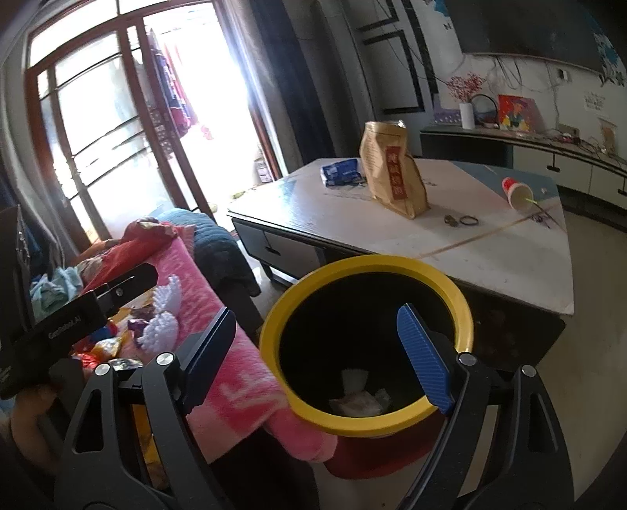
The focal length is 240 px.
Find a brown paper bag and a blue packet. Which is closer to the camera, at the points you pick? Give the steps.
Brown paper bag: at (392, 176), depth ≈ 56.6 cm
Blue packet: at (343, 172), depth ≈ 94.2 cm
Comparison: 56.6 < 94.2
Closer to the camera: brown paper bag
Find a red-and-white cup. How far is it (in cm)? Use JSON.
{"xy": [517, 201], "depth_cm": 46.4}
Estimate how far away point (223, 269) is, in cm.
75.9
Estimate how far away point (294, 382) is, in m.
0.29
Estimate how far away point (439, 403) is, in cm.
6.1
